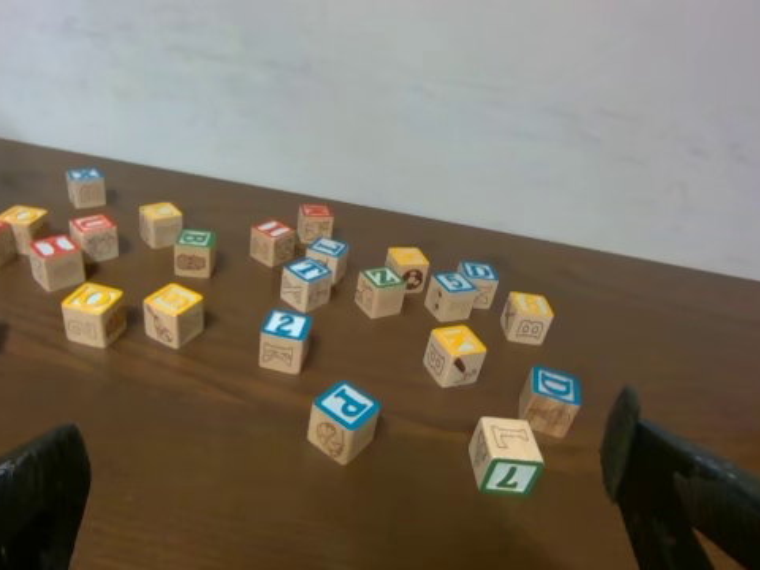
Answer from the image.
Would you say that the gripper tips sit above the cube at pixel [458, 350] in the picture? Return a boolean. False
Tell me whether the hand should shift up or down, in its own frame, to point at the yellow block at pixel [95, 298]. Down
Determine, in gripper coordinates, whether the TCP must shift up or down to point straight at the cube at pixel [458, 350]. Down
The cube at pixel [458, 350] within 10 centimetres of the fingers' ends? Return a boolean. False
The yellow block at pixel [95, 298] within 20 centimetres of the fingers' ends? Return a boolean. False
